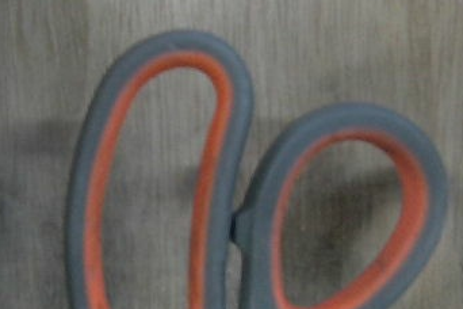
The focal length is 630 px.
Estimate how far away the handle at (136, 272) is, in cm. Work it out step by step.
True size ≈ 3.5 cm
Opposite edges: (66, 267), (224, 280)
Size in pixels = sqrt((224 - 66)^2 + (280 - 267)^2) = 159 px
Depth = focal length * true size / size in pixels = 630 * 3.5 / 159 = 13.9 cm
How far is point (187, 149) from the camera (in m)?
0.17
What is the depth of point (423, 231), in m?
0.14
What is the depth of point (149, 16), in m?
0.17
